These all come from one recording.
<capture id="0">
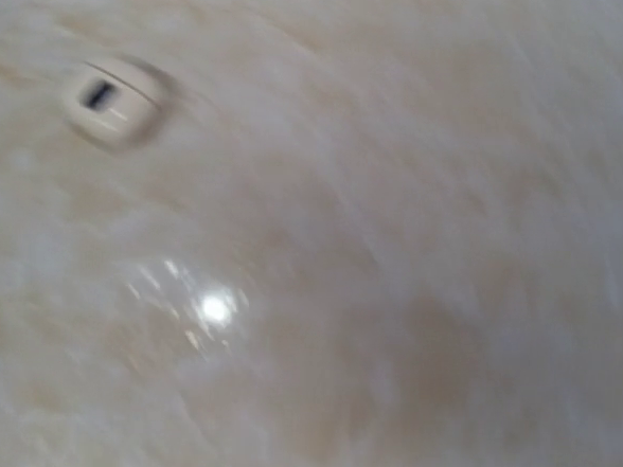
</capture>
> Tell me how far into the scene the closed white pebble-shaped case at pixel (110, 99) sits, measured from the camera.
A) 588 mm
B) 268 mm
B)
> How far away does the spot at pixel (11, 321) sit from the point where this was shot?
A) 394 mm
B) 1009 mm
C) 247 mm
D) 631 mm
C)
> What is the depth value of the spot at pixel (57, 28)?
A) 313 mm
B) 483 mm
A)
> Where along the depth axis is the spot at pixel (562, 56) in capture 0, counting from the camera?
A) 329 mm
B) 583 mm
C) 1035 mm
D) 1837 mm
A)
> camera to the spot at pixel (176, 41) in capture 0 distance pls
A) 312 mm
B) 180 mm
A)
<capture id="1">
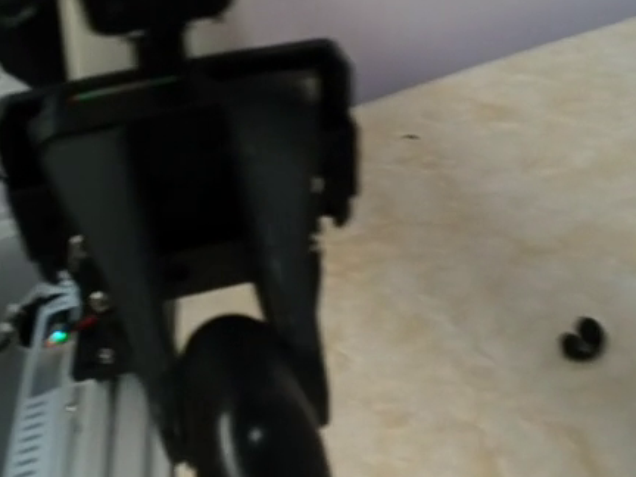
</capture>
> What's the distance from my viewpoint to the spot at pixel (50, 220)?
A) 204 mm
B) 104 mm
A)
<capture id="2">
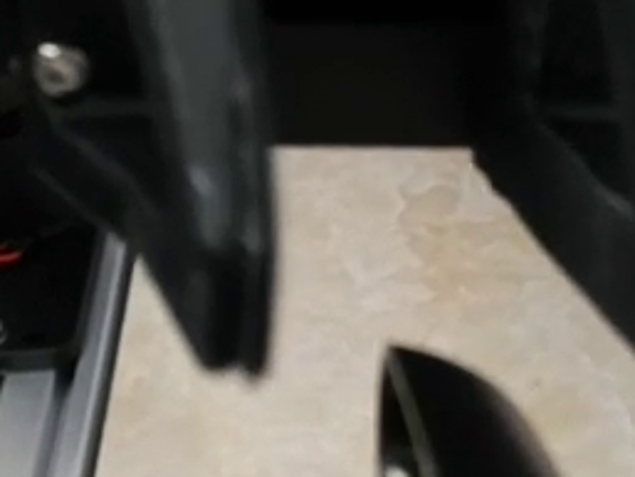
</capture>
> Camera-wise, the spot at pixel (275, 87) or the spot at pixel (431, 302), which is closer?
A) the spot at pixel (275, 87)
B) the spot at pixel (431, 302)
A)
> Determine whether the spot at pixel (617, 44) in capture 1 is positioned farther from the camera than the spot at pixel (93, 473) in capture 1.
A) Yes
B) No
A)
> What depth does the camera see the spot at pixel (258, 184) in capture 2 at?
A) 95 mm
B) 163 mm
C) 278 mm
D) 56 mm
A)
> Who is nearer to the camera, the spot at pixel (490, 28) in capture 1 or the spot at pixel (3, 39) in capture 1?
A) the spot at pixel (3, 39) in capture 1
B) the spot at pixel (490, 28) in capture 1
A)
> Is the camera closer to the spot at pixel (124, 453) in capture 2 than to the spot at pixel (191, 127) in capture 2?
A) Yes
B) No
B)
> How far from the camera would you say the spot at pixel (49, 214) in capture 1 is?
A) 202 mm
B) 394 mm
A)
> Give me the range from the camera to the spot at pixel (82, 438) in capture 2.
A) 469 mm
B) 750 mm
A)
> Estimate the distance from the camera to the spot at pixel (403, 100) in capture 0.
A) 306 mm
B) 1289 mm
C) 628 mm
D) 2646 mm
A)
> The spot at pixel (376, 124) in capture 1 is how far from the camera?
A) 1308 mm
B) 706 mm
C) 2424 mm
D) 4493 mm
B)
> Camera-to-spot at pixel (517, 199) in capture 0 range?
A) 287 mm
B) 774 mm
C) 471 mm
A)
